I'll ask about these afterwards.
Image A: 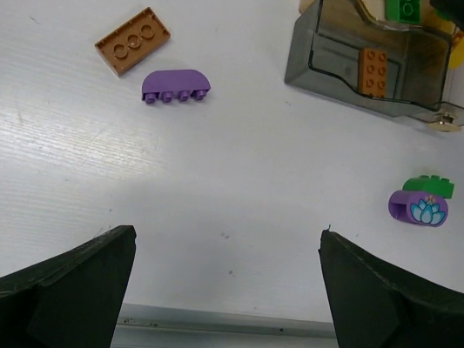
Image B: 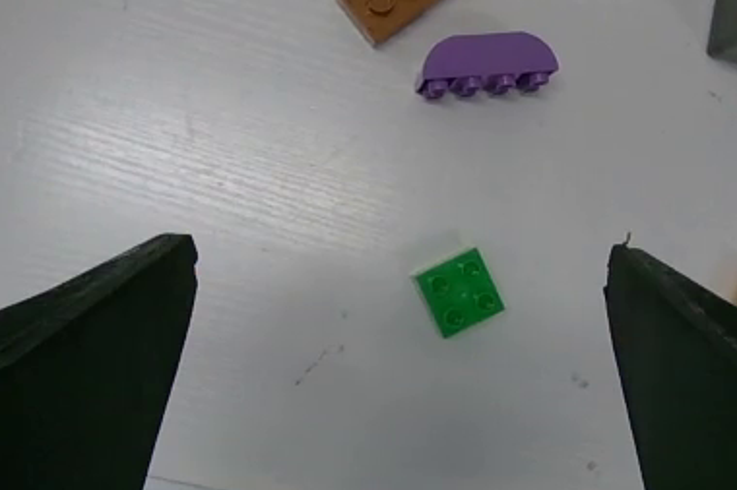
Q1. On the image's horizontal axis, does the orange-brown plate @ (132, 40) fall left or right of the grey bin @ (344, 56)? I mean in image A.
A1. left

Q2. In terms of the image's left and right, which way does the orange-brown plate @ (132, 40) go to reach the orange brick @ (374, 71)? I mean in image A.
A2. right

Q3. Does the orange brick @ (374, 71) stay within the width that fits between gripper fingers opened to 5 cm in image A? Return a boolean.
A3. true

